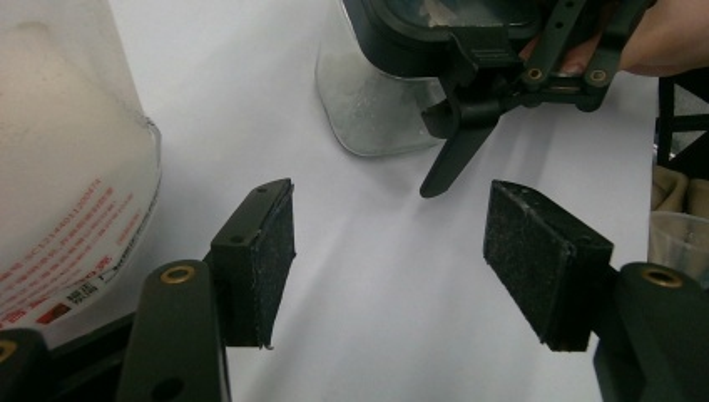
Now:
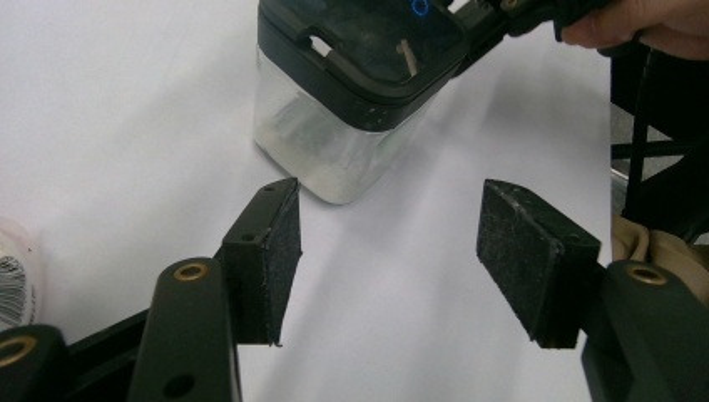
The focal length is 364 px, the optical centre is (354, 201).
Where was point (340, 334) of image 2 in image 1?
[399, 224]
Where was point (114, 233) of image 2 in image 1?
[209, 127]
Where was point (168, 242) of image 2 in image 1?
[253, 137]
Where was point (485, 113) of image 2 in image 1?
hidden
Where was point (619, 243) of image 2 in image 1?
[656, 190]
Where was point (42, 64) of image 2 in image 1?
out of view
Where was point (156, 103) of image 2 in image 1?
[236, 23]
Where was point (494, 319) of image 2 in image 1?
hidden
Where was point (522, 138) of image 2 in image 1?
hidden
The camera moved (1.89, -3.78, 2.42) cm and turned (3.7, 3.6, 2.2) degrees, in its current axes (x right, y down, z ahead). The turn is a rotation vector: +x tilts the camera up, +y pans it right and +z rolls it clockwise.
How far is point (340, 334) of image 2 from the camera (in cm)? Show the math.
In image 1: (399, 224)
Lens distortion: small
Corrected for the turn = (399, 224) rotated by (-3.7, -3.6, -2.2) degrees = (377, 246)
Parallax in y = 246 − 334 = -88 px
Pixels from centre = 246 − 201 = 45 px
Depth = (focal length × move down − pixels from centre × move ahead) ÷ parallax = (364 × (-3.78) − 45 × 2.42) ÷ (-88) = (-1375.92 − 108.9) ÷ (-88) = -1484.82 ÷ (-88) = 16.9 cm
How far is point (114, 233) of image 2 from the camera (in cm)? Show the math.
In image 1: (209, 127)
Lens distortion: small
Corrected for the turn = (209, 127) rotated by (-3.7, -3.6, -2.2) degrees = (181, 156)
Parallax in y = 156 − 233 = -77 px
Pixels from centre = 156 − 201 = -45 px
Depth = (focal length × move down − pixels from centre × move ahead) ÷ parallax = (364 × (-3.78) − (-45) × 2.42) ÷ (-77) = (-1375.92 − (-108.9)) ÷ (-77) = -1267.02 ÷ (-77) = 16.5 cm
